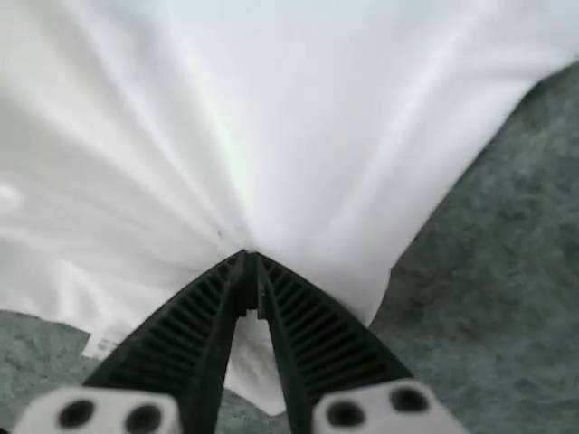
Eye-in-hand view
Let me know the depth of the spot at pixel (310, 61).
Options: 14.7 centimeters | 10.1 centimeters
10.1 centimeters
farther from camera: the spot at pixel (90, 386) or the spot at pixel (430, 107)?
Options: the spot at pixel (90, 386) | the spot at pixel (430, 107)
the spot at pixel (430, 107)
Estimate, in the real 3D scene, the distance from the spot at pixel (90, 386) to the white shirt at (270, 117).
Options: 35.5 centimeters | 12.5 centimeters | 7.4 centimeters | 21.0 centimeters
7.4 centimeters
